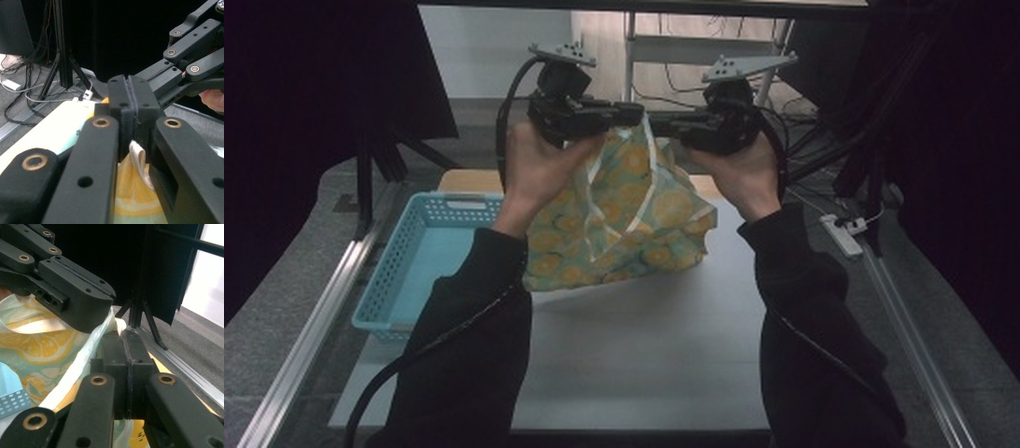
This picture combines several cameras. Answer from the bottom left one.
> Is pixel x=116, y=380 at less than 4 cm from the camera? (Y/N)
N.
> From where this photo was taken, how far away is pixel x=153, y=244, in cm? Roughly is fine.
137 cm.
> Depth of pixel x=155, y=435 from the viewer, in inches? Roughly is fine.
3 in.
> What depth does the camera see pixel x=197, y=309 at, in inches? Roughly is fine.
72 in.
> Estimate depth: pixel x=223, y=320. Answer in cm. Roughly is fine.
167 cm.
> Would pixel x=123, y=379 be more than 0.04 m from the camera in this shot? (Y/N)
Y.
